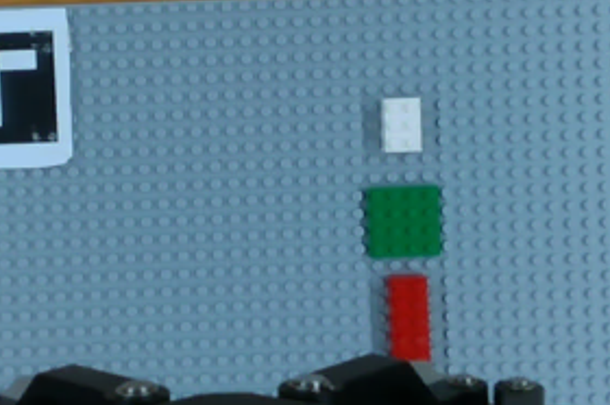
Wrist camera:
camera-to-grey baseplate located at (157,260) distance (cm): 44
camera-to-square green block located at (404,205) distance (cm): 44
camera-to-white block located at (399,107) distance (cm): 44
the square green block located at (404,205) width across (cm): 3
estimated 3D distance, the grey baseplate located at (157,260) to the square green block located at (404,205) (cm): 11
